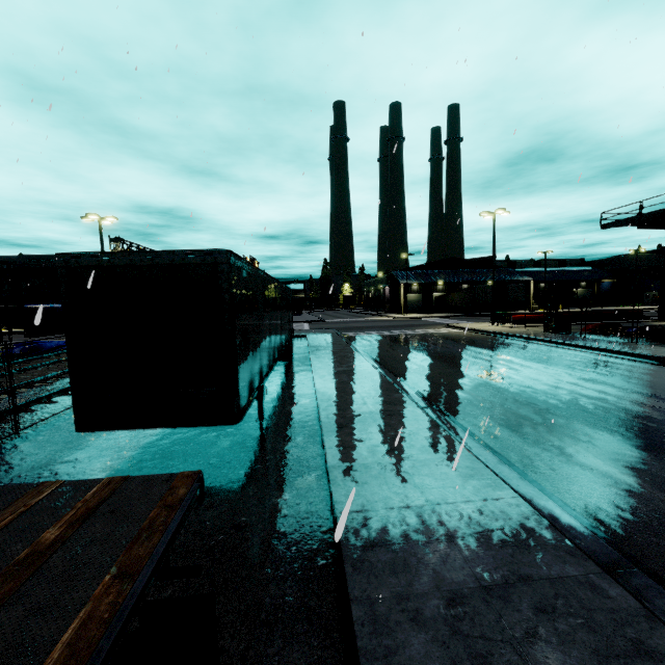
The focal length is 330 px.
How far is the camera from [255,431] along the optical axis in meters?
8.28

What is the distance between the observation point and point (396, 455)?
5.79 meters

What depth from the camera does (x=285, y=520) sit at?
4.88 m

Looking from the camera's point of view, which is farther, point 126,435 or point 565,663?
point 126,435

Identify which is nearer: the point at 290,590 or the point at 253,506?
the point at 290,590

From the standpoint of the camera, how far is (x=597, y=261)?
7338cm

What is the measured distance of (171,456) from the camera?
278 inches

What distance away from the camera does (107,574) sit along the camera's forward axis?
1963 mm

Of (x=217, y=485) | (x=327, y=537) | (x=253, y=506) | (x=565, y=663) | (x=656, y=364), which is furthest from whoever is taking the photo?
(x=656, y=364)

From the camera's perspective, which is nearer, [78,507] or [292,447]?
[78,507]

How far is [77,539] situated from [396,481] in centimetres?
390

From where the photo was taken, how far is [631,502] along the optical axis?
4715 mm

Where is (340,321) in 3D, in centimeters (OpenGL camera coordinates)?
(113, 158, -4825)

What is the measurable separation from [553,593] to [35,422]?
10827mm

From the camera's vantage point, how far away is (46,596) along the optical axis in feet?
5.97

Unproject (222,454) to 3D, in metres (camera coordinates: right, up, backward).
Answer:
(-2.33, -2.60, -7.08)

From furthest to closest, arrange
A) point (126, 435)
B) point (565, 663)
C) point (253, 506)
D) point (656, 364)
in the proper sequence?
point (656, 364)
point (126, 435)
point (253, 506)
point (565, 663)

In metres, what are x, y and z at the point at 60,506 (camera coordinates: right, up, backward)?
(-2.17, -1.39, -2.65)

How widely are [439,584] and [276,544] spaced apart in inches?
85.5

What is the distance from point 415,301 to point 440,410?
57.5 meters

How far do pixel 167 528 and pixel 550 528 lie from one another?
161 inches

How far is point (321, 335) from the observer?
2700cm

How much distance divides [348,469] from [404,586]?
2273 mm
